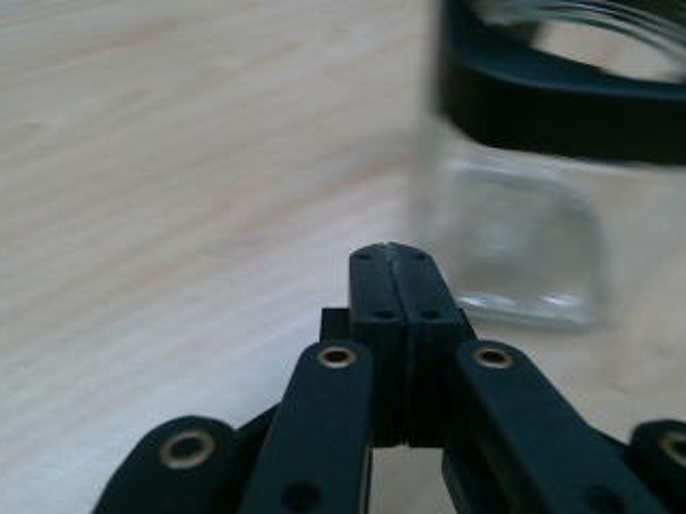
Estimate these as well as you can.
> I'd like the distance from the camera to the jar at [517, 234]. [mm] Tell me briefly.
The camera sees the jar at [517, 234] at a depth of 172 mm.
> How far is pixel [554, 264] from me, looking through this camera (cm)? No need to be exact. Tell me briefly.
From the viewpoint of this photo, pixel [554, 264] is 16 cm away.
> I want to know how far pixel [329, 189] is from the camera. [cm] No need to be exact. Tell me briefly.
Pixel [329, 189] is at a depth of 18 cm.
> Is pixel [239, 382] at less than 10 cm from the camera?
no
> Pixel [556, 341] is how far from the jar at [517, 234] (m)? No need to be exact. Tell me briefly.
Taking depth into account, the jar at [517, 234] and pixel [556, 341] are 0.04 m apart.
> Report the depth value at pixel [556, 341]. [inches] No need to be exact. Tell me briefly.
The depth of pixel [556, 341] is 6 in.
